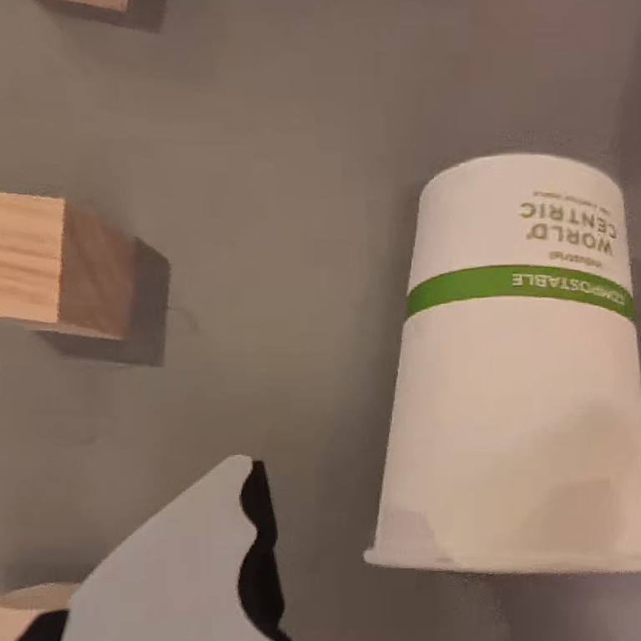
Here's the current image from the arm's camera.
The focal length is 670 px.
| the grey table located at <300, 48>/the spot at <639, 49> farther from lens | the grey table located at <300, 48> |
| closer one (the spot at <507, 43>, the spot at <472, 408>) | the spot at <472, 408> |
| the spot at <178, 445> distance to camera | 27.2 cm |
| the grey table located at <300, 48> distance from the spot at <472, 408> | 16.6 cm |
